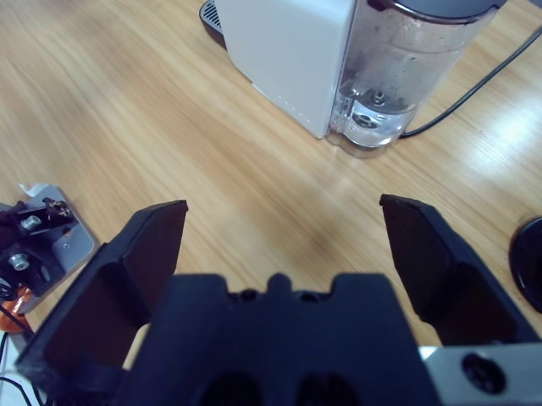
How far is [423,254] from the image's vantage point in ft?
0.284

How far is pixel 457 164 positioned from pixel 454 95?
0.100 meters

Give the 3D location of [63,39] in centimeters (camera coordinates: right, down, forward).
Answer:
(-34.0, -28.0, 38.4)

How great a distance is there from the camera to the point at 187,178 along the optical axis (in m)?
0.302

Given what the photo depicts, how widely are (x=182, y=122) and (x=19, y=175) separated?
222mm

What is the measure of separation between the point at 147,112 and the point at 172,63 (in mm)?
87

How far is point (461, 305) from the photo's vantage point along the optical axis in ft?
0.240

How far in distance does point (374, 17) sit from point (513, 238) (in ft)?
0.869

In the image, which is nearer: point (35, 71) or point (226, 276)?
point (226, 276)

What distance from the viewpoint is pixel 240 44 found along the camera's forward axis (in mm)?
291

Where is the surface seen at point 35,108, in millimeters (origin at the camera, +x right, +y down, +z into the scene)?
(-345, -152, 346)

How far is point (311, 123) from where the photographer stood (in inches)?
11.50

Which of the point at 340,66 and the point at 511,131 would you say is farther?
the point at 511,131

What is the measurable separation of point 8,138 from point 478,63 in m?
0.652

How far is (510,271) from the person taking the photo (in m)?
0.254

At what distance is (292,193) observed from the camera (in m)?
0.290

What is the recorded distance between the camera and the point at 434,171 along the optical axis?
0.290 meters

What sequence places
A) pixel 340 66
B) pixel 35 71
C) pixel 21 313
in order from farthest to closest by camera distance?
pixel 35 71 → pixel 21 313 → pixel 340 66

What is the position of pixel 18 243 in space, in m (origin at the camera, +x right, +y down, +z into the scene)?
(-0.261, 0.028, 0.245)

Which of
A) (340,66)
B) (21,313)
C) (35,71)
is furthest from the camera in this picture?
(35,71)

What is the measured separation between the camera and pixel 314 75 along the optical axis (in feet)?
0.755

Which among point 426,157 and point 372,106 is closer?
point 372,106

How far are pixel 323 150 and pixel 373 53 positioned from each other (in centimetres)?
13.2
